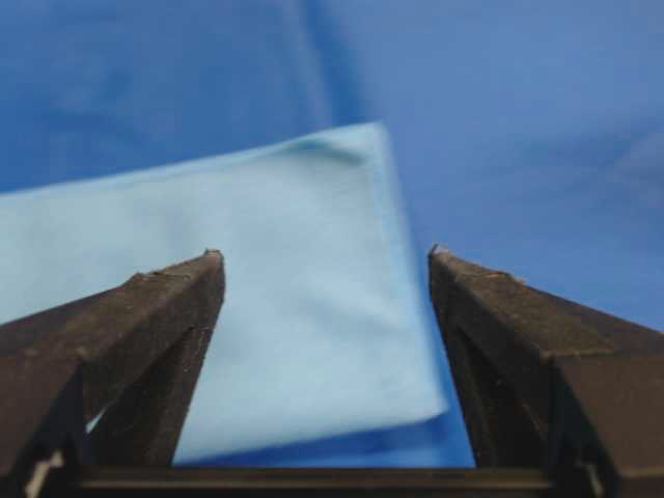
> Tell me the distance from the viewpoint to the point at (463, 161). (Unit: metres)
0.305 metres
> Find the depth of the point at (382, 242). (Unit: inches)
11.5 inches
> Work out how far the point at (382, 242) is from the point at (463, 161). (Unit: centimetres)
5.6 centimetres
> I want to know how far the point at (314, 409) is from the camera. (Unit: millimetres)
261 millimetres
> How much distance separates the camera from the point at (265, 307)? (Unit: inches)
11.0 inches
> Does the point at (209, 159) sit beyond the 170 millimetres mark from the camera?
yes
